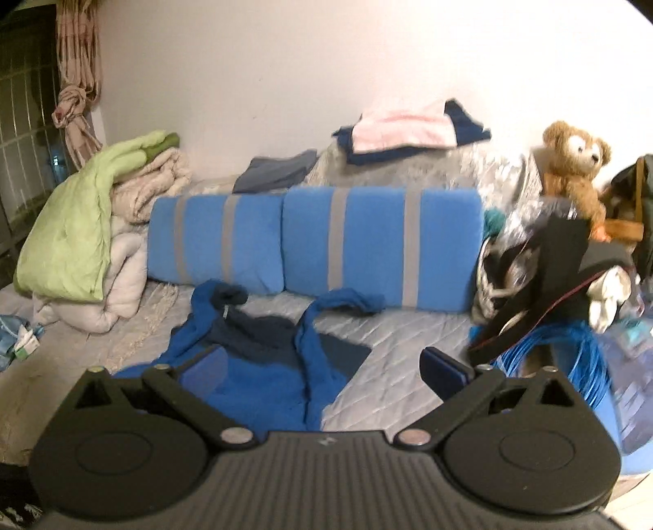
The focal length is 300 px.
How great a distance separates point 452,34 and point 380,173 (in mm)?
566

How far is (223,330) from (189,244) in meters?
0.360

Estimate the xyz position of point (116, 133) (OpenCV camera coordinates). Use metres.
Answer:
(-1.202, -0.822, 1.309)

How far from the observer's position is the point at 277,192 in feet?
3.197

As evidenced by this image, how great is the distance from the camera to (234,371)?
673 millimetres

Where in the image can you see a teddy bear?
(575, 163)

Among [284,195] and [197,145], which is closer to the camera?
[284,195]

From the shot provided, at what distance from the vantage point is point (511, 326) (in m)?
0.581

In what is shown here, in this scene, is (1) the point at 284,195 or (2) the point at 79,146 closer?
(1) the point at 284,195

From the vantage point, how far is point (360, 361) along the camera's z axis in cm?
66.7

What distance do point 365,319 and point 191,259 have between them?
2.036 ft

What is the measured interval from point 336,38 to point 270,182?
0.575m

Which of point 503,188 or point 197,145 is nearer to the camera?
point 503,188

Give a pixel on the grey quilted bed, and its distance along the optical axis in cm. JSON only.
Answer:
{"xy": [392, 367], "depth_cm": 66.9}

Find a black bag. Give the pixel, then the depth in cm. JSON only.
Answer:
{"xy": [563, 261], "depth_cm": 52.8}

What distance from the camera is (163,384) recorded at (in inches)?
2.93

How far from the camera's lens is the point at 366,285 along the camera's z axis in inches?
33.09

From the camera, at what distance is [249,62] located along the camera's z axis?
3.078 ft

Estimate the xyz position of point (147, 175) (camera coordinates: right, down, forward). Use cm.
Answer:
(-72.9, -41.0, 105.2)

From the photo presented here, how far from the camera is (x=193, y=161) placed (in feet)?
4.099
